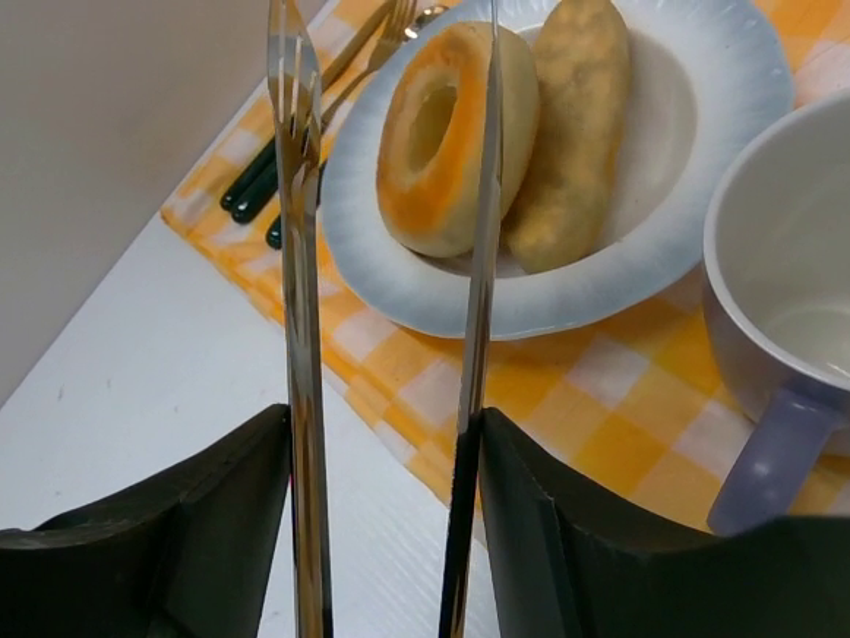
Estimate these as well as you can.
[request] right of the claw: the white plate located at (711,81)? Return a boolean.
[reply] True
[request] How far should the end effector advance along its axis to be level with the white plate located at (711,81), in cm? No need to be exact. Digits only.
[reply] 15
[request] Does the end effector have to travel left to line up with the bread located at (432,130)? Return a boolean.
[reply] False
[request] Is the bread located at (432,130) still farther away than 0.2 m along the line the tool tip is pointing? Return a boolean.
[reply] False
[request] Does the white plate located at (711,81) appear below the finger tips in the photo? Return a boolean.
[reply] False
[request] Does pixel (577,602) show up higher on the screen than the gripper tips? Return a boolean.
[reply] False
